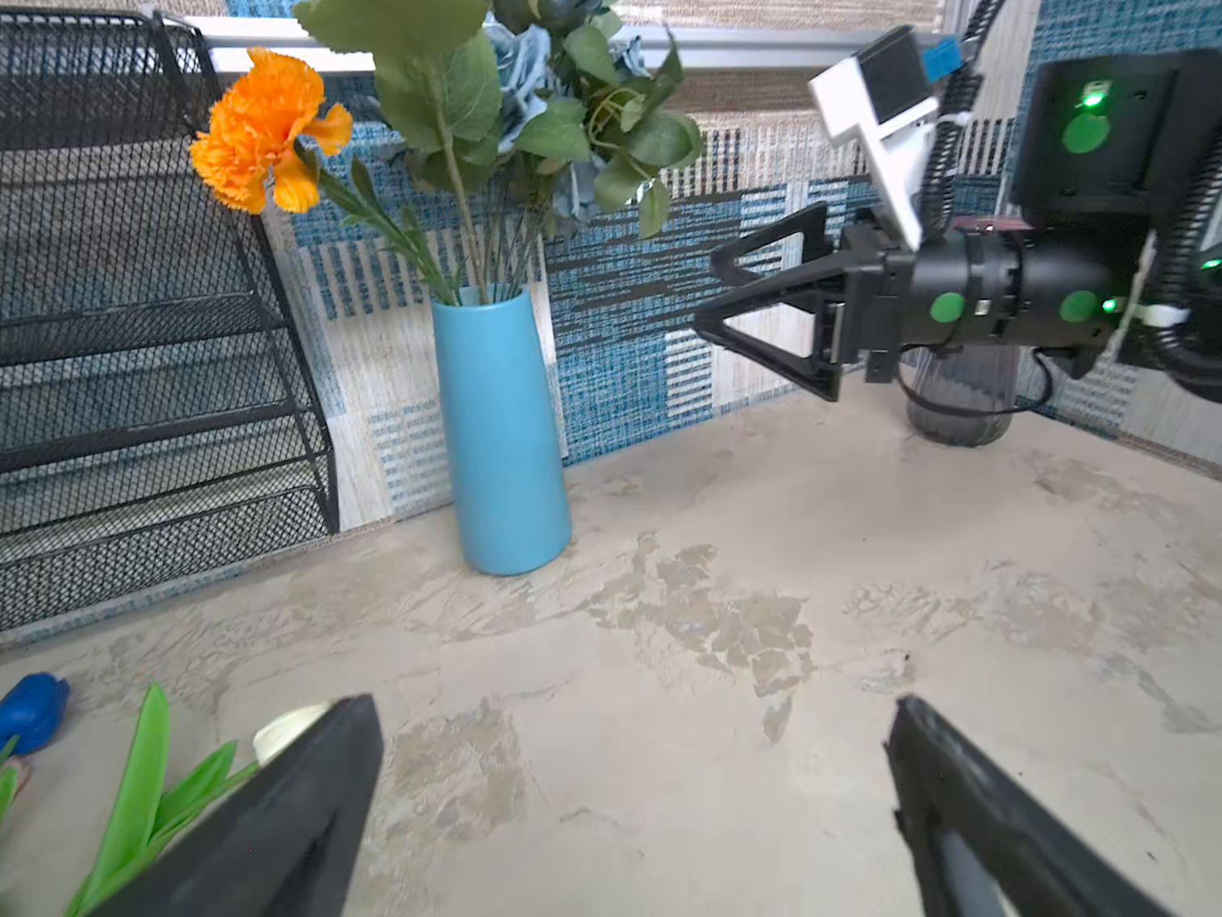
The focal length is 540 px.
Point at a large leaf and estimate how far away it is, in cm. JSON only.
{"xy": [554, 135], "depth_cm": 32.2}
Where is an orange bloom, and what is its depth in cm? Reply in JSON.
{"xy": [268, 108], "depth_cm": 25.7}
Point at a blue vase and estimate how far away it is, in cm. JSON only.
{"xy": [494, 394], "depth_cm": 39.6}
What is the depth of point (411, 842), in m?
0.294
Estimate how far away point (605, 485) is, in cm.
57.7
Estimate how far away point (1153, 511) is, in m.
0.495
